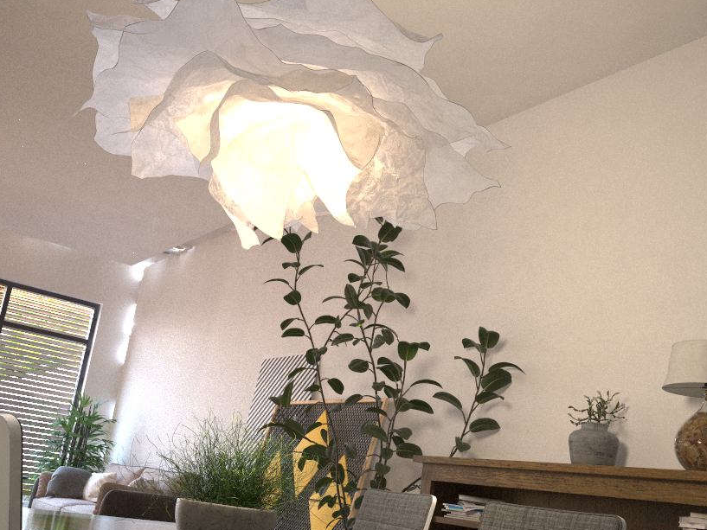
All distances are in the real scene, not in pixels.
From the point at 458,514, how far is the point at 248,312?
12.9ft

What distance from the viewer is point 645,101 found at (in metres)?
4.43

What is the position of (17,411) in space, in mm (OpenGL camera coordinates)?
(-4145, -1817, -9379)

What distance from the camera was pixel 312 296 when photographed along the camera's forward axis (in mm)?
6739

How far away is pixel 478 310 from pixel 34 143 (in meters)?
4.07

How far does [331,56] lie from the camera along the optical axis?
1635 millimetres

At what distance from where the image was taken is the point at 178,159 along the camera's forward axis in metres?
2.24

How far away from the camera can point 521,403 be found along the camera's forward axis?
4.51 m

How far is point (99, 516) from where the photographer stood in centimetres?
238

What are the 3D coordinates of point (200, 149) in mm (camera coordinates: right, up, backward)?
(-355, 268, -1791)

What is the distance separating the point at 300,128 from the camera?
1.85 m

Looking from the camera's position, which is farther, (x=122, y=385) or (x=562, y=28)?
(x=122, y=385)

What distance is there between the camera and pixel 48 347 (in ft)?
31.9

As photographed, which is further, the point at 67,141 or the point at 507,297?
the point at 67,141

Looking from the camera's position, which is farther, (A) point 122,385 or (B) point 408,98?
(A) point 122,385

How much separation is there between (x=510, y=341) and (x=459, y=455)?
0.79 meters

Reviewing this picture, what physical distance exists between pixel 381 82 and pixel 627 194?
9.40 feet

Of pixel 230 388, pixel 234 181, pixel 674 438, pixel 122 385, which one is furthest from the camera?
pixel 122 385

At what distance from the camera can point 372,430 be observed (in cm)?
450

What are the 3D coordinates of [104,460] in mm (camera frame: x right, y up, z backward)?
(-2956, -2320, -8988)

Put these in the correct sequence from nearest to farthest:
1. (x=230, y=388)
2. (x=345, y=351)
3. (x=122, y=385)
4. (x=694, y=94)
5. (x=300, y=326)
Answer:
(x=694, y=94)
(x=345, y=351)
(x=300, y=326)
(x=230, y=388)
(x=122, y=385)

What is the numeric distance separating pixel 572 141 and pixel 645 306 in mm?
1257

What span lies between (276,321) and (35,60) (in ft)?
10.0
